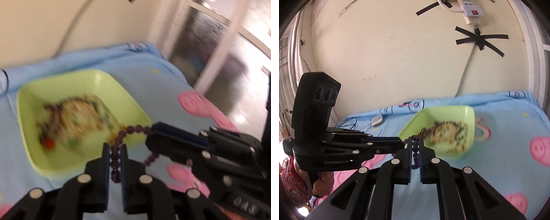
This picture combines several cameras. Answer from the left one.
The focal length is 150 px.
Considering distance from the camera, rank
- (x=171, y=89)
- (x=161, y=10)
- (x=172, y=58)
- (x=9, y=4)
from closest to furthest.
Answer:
(x=9, y=4), (x=171, y=89), (x=161, y=10), (x=172, y=58)

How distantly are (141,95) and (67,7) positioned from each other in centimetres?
26.1

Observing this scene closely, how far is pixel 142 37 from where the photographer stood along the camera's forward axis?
526 mm

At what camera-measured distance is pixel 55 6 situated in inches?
9.19

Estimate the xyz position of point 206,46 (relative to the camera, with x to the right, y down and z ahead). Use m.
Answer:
(0.265, -0.227, 0.488)

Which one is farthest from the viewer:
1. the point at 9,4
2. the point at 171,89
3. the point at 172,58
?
the point at 172,58

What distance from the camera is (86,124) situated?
0.25 m

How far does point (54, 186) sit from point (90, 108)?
152mm

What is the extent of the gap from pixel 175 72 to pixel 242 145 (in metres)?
0.41

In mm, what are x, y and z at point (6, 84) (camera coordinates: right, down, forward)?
(-242, -52, 217)

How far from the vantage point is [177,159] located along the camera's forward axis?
0.11 m

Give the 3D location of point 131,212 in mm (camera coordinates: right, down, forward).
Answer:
(0, 52, 67)

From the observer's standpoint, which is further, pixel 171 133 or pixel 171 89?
pixel 171 89

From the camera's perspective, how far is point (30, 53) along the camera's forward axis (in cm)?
26.1

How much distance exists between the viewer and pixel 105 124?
26.1 cm

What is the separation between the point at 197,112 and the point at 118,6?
348mm

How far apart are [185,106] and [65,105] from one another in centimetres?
27.3

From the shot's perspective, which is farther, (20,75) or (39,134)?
(20,75)

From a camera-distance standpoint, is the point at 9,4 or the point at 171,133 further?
the point at 9,4

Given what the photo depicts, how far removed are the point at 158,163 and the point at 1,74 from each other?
1.099ft

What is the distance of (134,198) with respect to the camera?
7.0 centimetres

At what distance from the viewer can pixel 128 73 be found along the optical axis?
39.8 cm

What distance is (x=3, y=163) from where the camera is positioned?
5.90 inches
